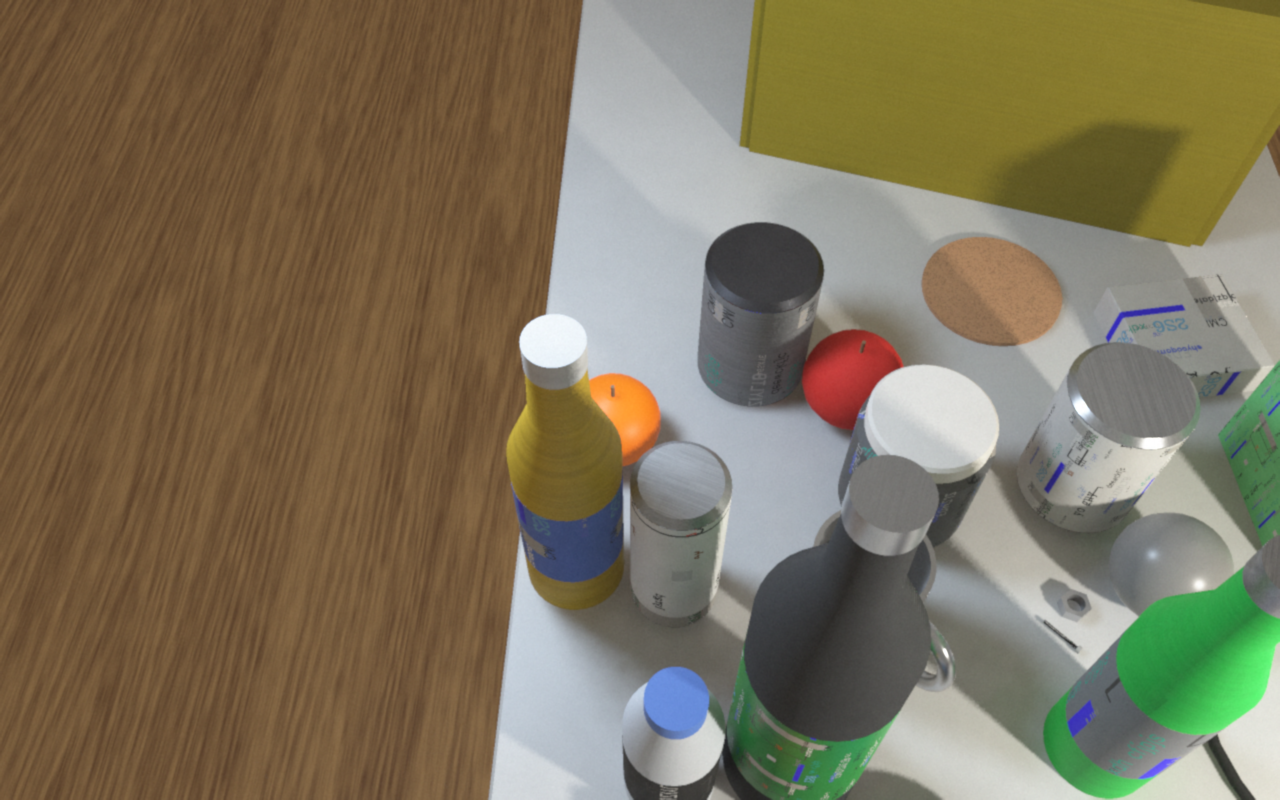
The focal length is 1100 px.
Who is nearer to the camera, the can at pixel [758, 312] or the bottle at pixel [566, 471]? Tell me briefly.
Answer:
Looks like the bottle.
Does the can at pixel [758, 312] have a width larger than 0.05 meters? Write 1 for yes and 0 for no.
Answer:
1
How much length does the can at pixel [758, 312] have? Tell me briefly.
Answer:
Probably 0.123 meters.
